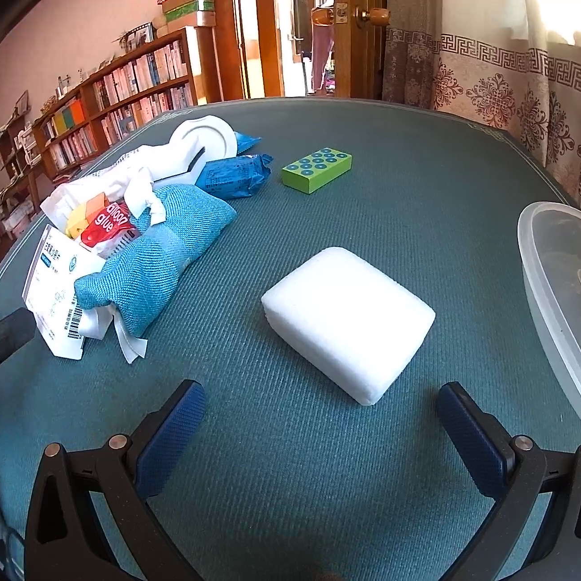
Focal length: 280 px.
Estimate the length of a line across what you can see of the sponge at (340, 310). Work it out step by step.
Physical size ≈ 6.0 cm
Edge pixels: (292, 270), (406, 365)
Size in the image = √((406 − 292)² + (365 − 270)²) = 148 px
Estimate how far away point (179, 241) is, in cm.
13.6
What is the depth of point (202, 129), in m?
0.192
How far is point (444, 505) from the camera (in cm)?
8.2
